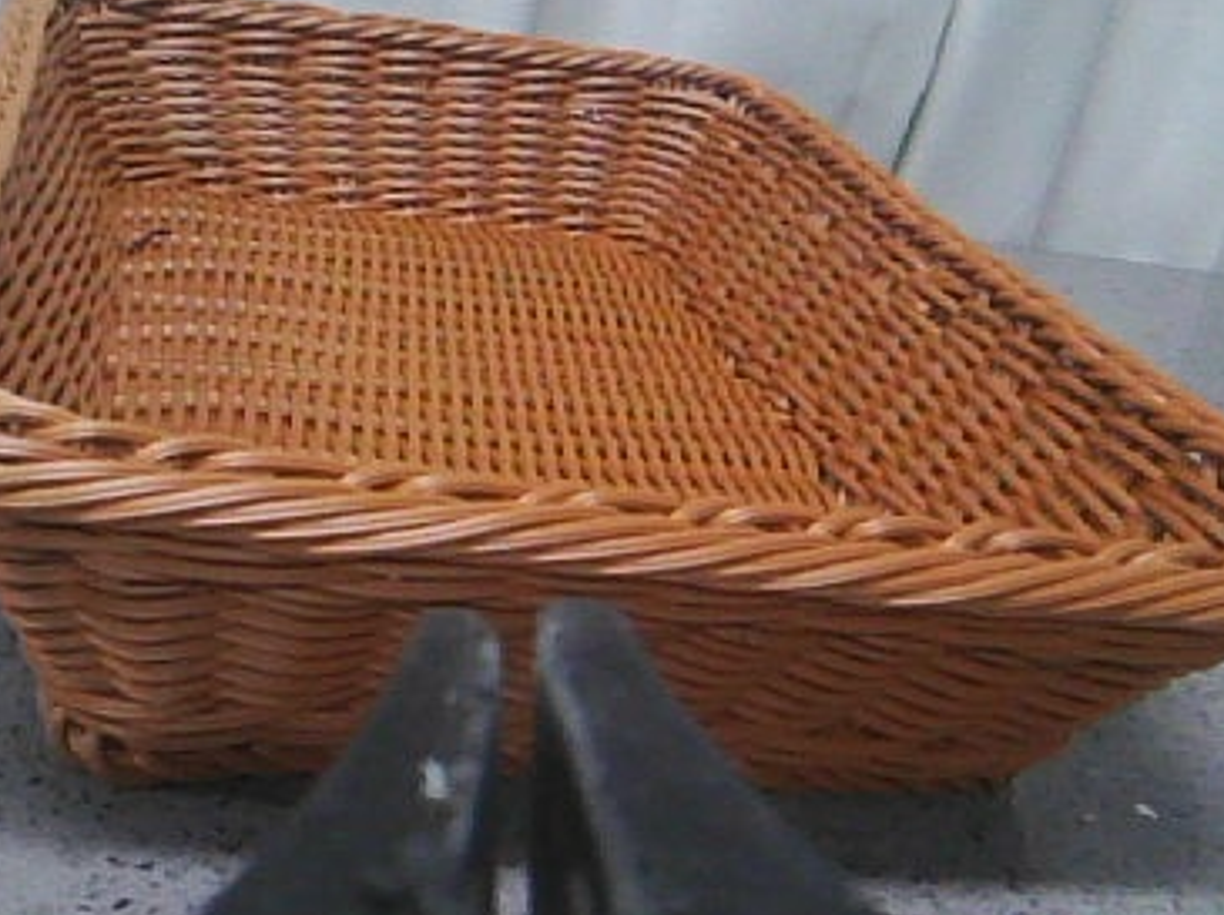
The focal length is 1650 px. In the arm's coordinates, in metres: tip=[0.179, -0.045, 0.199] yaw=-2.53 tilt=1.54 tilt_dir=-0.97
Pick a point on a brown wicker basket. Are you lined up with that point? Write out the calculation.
Brown wicker basket: at (544, 571)
Where the gripper would land, going straight down: below the picture
Error right in the picture: about 0.016 m
Error up in the picture: about 0.100 m
Picture right, in the arm's axes = (cos(yaw), sin(yaw)) = (cos(-2.53), sin(-2.53)) = (-0.819, -0.574)
Picture up, in the arm's axes = (-sin(yaw), cos(yaw)) = (0.574, -0.819)
Move = error right * picture right + error up * picture up = 0.016 * (-0.819, -0.574) + 0.100 * (0.574, -0.819) = (0.044, -0.091) m
Target = tip + move = (0.179, -0.045) + (0.044, -0.091) = (0.223, -0.136) m
Length of the move = sqrt(0.044^2 + (-0.091)^2) = 0.101 m
Lined up (within 0.02 m)? 0.101 >= 0.02, so no
